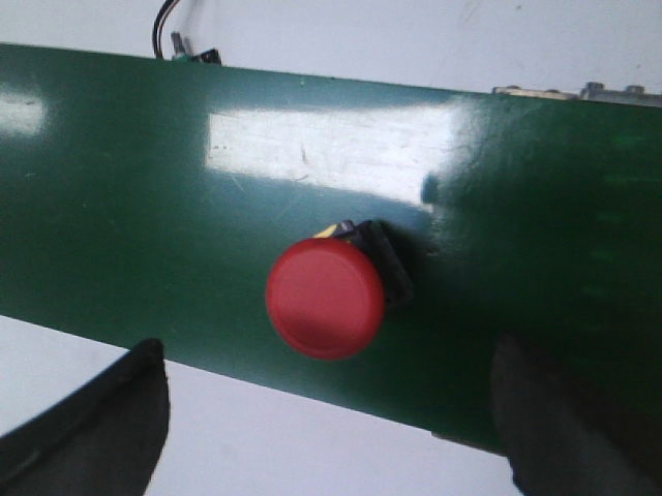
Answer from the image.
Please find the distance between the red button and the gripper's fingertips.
Approximately 1.9 inches
